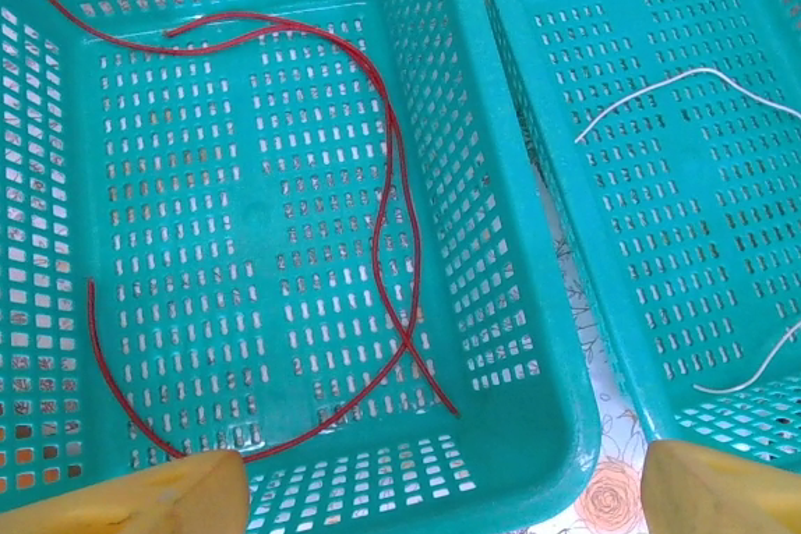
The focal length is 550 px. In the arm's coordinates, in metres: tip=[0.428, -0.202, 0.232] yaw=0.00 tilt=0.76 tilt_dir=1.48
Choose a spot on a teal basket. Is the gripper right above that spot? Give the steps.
Teal basket: pixel (208, 186)
Where the gripper would land: (413, 455)
Offset right in the image: about -0.120 m
Offset up in the image: about 0.153 m
Image right, in the arm's axes = (cos(yaw), sin(yaw)) = (cos(0.00), sin(0.00)) = (1.000, 0.000)
Image up, in the arm's axes = (-sin(yaw), cos(yaw)) = (0.000, 1.000)
Move = offset right * image right + offset up * image up = -0.120 * (1.000, 0.000) + 0.153 * (0.000, 1.000) = (-0.120, 0.153) m
New position = tip + move = (0.428, -0.202) + (-0.120, 0.153) = (0.308, -0.049) m
Distance to move = sqrt((-0.120)^2 + 0.153^2) = 0.194 m
Lined up (within 0.02 m)? 0.194 >= 0.02, so no
